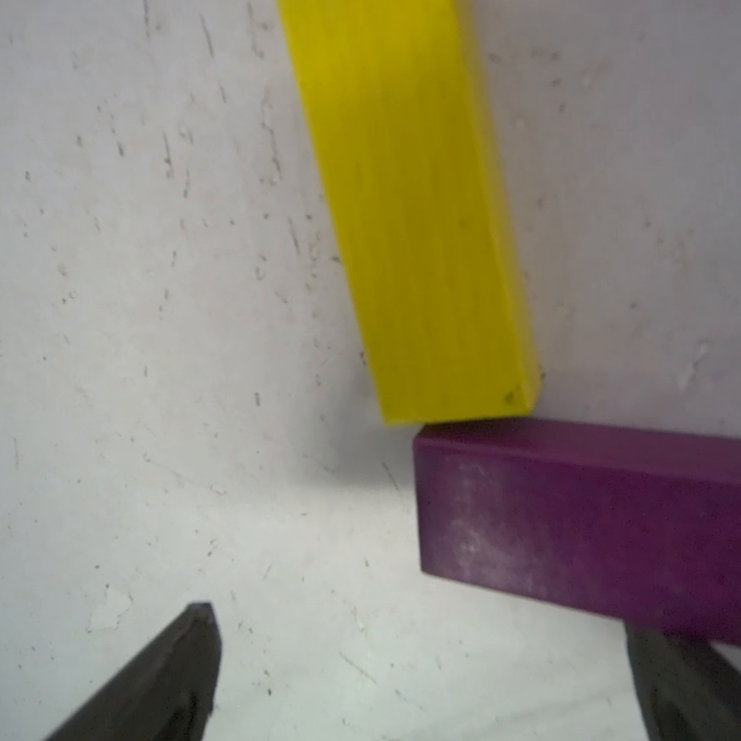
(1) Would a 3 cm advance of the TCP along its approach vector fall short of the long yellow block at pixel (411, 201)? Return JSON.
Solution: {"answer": false}
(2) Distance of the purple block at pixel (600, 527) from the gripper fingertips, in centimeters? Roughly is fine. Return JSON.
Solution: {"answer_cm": 4}
